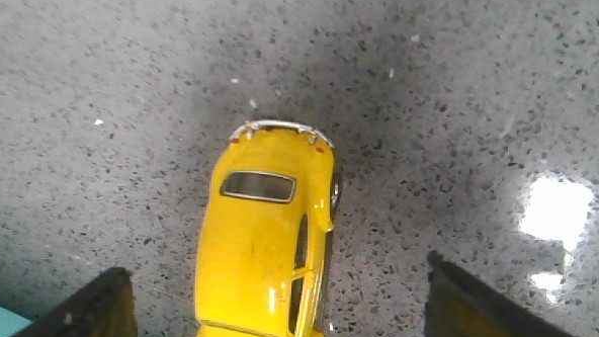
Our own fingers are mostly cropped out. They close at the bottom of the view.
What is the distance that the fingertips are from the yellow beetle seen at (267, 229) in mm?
The yellow beetle seen at (267, 229) is 41mm away.

